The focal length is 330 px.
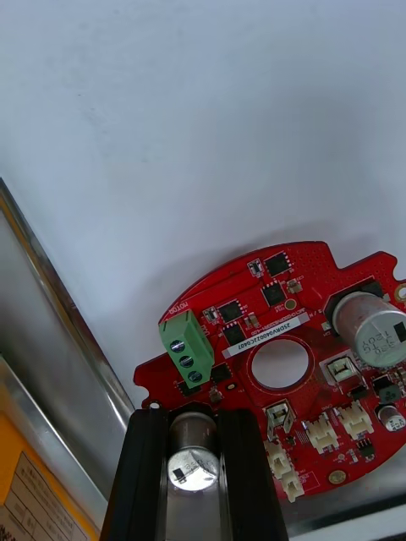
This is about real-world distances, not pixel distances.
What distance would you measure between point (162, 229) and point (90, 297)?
0.036 metres

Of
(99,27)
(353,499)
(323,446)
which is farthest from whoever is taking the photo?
(353,499)

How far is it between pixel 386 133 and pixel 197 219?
6.5 centimetres

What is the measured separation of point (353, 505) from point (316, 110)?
158mm

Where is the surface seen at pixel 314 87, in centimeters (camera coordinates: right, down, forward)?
(3.5, -5.1, 9.5)

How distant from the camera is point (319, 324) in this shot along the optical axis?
10.0cm

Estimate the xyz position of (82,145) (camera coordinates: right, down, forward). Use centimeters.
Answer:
(-3.2, -3.4, 9.5)

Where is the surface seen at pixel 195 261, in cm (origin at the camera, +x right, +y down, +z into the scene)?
(0.0, 0.0, 11.4)

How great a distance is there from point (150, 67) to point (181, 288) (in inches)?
2.71

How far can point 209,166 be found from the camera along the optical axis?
0.102 metres

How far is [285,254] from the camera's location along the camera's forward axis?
0.097 m

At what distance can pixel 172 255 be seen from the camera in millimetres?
113

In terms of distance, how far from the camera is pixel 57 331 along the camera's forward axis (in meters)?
0.111

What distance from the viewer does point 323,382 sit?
105 mm

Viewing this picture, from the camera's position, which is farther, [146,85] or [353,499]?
[353,499]

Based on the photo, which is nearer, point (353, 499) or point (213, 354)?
point (213, 354)

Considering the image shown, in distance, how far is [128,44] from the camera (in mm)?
86

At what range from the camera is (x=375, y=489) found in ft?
0.461

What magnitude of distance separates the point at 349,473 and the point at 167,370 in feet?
0.233

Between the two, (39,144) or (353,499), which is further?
(353,499)

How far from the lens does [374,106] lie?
99mm

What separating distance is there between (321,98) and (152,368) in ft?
0.317

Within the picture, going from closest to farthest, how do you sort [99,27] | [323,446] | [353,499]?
1. [99,27]
2. [323,446]
3. [353,499]
